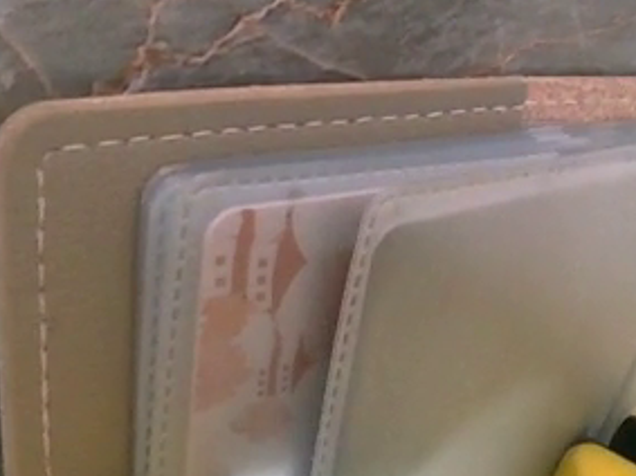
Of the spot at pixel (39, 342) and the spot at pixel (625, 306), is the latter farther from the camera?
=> yes
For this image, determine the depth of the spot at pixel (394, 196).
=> about 0.090 m
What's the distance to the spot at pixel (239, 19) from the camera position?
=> about 0.083 m
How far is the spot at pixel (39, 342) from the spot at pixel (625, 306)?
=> about 0.075 m
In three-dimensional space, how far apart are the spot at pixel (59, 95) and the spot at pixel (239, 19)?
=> about 0.018 m
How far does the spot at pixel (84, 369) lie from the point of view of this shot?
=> about 0.086 m
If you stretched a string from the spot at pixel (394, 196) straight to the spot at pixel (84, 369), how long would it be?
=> about 0.035 m
